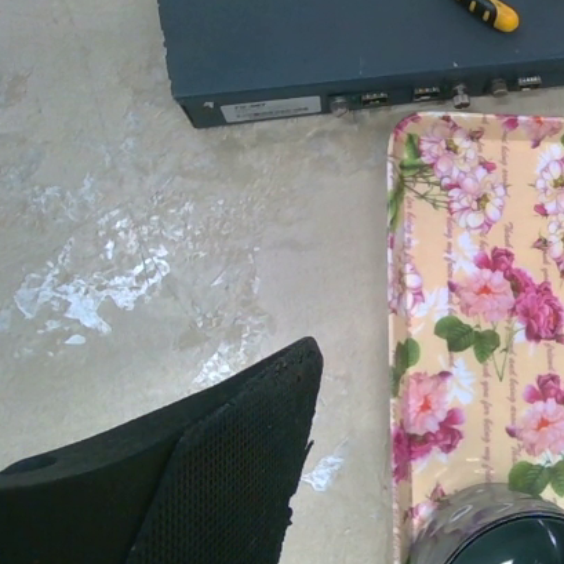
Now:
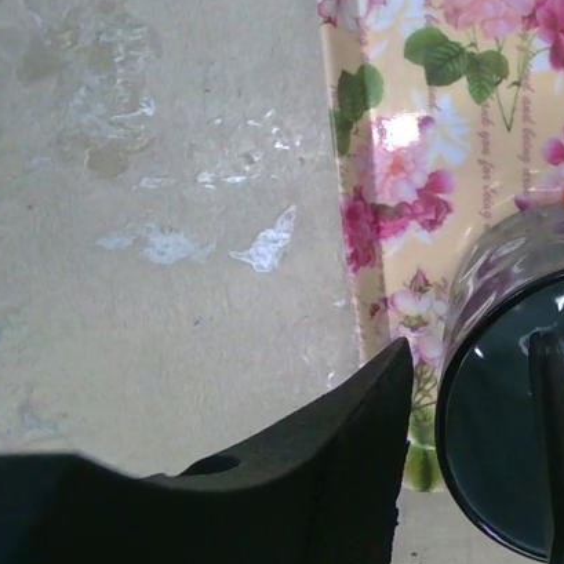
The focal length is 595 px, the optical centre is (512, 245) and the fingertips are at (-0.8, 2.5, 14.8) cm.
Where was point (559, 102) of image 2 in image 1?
[532, 361]
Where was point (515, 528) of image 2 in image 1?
out of view
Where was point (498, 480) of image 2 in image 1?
out of view
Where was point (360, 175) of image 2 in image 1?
[402, 412]
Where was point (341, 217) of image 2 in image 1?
[388, 442]
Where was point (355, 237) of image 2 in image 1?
[398, 456]
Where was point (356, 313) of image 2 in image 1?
[395, 517]
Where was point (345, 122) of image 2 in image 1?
[397, 374]
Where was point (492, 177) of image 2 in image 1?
[490, 412]
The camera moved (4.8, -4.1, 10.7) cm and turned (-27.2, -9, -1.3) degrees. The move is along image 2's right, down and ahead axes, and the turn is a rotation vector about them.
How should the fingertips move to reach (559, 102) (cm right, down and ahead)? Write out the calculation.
Match in image 1: (532, 361)
Lens distortion: small
Without the rotation = (532, 361) rotated by (27.2, 9, 1.3) degrees = (631, 73)
Disparity in x = 631 − 559 = 72 px
Pixels from centre = 631 − 512 = 119 px
Depth = (focal length × move right − pixels from centre × move ahead) ÷ disparity = (595 × 4.8 − 119 × 10.7) ÷ 72 = (2856 − 1273.3) ÷ 72 = 1582.7 ÷ 72 = 22.0 cm
Right of the camera = (x − centre x) × depth ÷ focal length = (559 − 512) × 22.0 ÷ 595 = 1.7 cm
Down from the camera = (y − centre y) × depth ÷ focal length = (102 − 245) × 22.0 ÷ 595 = -5.3 cm
From the fingertips = (right, down, depth) − fingertips = (1.7, -5.3, 22.0) − (-0.8, 2.5, 14.8) = (2.5, -7.8, 7.2) cm
Between the fingers? no
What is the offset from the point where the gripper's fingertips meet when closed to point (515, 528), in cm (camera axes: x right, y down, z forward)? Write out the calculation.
Match in image 1: out of view, so can't triangulate
Depth ≈ 16.0 cm
Right of the camera = (x − centre x) × depth ÷ focal length = (515 − 512) × 16.0 ÷ 595 = 0.1 cm
Down from the camera = (y − centre y) × depth ÷ focal length = (528 − 245) × 16.0 ÷ 595 = 7.6 cm
From the fingertips = (right, down, depth) − fingertips = (0.1, 7.6, 16.0) − (-0.8, 2.5, 14.8) = (0.9, 5.1, 1.2) cm
Between the fingers? no
